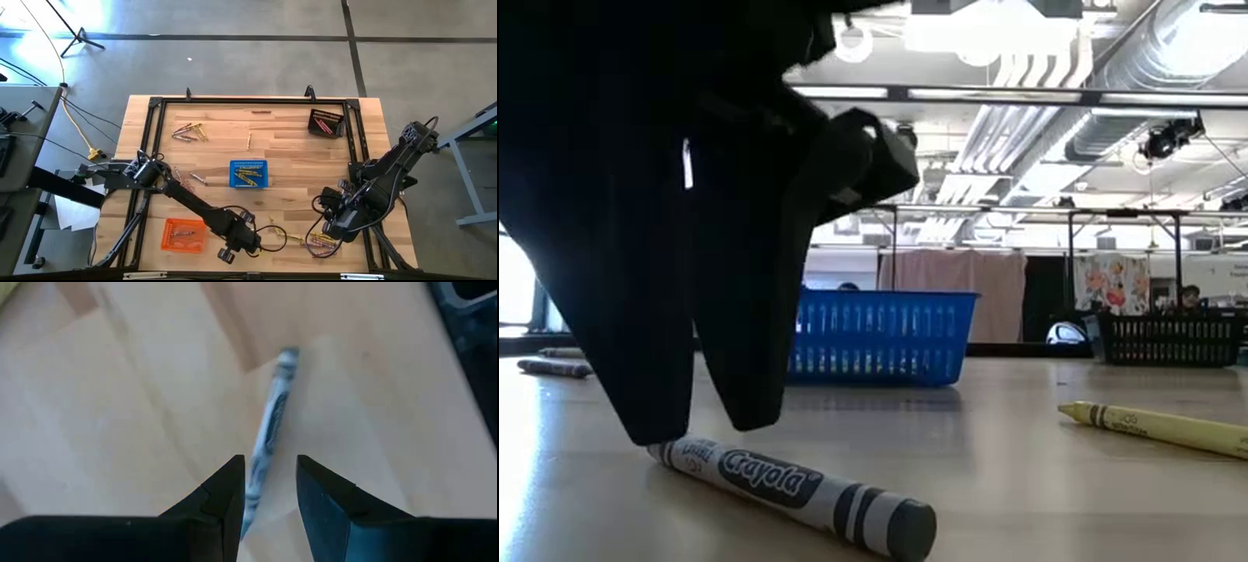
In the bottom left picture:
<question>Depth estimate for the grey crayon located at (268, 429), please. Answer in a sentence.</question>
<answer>Measured from the camera, the grey crayon located at (268, 429) is 119 mm away.</answer>
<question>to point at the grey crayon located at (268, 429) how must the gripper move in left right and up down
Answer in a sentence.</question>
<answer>To aim the arm at the grey crayon located at (268, 429), jog it 1 mm to the left and 12 mm up.</answer>
